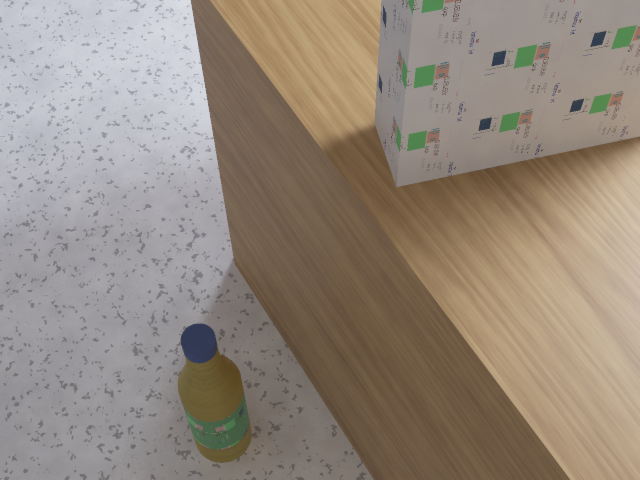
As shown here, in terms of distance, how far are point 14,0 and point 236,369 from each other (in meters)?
0.728

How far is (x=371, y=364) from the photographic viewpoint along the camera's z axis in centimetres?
82.5

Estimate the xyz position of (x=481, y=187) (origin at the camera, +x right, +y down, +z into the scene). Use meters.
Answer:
(0.107, -0.035, 0.663)

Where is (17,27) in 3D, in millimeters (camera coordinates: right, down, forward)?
(-411, -289, 1361)

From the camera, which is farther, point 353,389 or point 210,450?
point 210,450

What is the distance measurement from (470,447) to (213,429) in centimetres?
33.7

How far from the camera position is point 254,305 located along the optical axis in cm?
113.4

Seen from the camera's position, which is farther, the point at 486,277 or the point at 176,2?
the point at 176,2

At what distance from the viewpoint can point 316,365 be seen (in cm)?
101.9

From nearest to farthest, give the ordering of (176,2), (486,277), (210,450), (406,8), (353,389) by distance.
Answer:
(406,8)
(486,277)
(353,389)
(210,450)
(176,2)

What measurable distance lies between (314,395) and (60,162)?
17.45 inches

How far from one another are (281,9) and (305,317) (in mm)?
327

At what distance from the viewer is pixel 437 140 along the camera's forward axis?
0.629m

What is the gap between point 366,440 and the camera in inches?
38.31

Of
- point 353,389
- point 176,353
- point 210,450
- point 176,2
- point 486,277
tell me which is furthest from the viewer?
point 176,2

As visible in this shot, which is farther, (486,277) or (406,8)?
(486,277)

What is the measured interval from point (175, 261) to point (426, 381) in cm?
52.0

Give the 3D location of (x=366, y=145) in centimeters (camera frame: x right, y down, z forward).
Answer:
(3.2, -6.4, 68.2)

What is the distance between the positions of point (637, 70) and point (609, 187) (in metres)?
0.083

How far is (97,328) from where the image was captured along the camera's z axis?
1.121 m

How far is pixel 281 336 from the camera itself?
1113mm

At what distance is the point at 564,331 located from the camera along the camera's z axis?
0.607 meters

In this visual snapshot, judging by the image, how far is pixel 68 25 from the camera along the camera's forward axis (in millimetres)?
1362
